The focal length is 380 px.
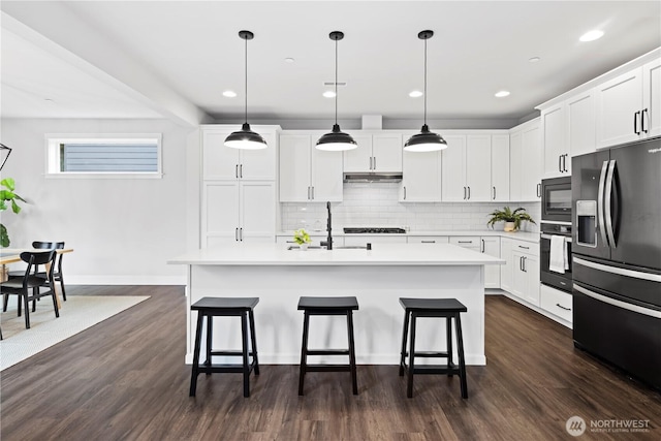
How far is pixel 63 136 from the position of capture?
19.9ft

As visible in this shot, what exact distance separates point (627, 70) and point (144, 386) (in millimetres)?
4401

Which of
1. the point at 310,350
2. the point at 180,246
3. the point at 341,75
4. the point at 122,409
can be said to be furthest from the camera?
the point at 180,246

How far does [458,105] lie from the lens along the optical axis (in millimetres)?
5211

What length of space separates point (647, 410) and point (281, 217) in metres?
4.66

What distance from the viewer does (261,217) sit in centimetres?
535

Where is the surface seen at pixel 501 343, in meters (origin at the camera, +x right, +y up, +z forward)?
(1.60, -1.15, 3.53)

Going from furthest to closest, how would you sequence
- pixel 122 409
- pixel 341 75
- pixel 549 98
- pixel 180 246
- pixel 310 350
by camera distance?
pixel 180 246 > pixel 549 98 > pixel 341 75 > pixel 310 350 > pixel 122 409

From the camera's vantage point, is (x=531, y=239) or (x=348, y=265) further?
(x=531, y=239)

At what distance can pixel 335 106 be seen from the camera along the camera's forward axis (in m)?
5.22

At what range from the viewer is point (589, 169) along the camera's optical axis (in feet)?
10.2

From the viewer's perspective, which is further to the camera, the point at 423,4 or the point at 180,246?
the point at 180,246

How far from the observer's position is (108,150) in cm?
618

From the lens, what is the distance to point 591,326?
3.10 m

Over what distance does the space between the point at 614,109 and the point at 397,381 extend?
286 centimetres

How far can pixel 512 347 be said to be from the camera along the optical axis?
3.42m

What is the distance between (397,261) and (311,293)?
780 millimetres

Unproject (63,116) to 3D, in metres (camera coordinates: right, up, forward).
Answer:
(-4.19, 1.64, 5.91)

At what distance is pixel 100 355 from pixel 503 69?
15.4 feet

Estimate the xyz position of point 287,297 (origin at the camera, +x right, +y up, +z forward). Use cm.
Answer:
(-35, -63, 305)

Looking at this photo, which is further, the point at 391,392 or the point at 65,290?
the point at 65,290

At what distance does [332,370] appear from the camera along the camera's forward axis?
254 centimetres

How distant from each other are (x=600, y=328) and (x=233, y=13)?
3722 mm
